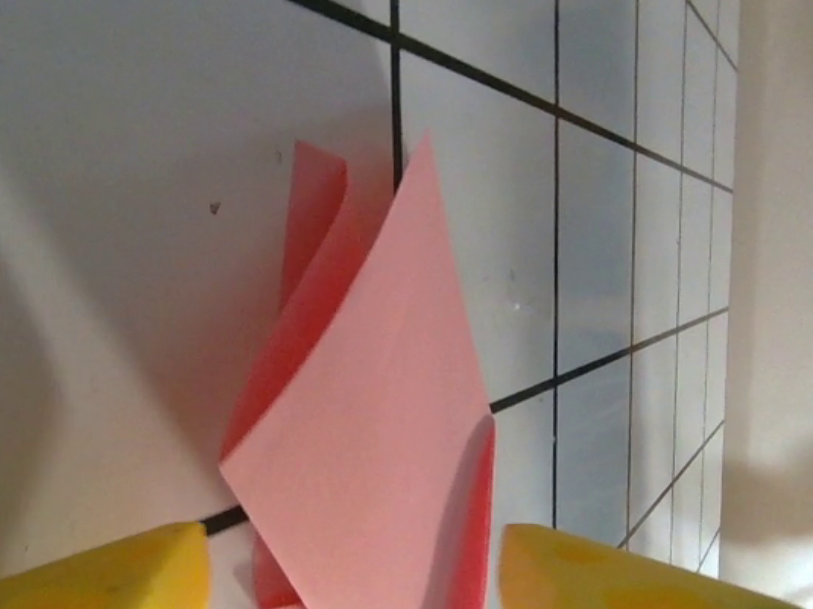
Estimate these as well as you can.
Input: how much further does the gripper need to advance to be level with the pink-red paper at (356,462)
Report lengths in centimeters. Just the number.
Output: 3.1
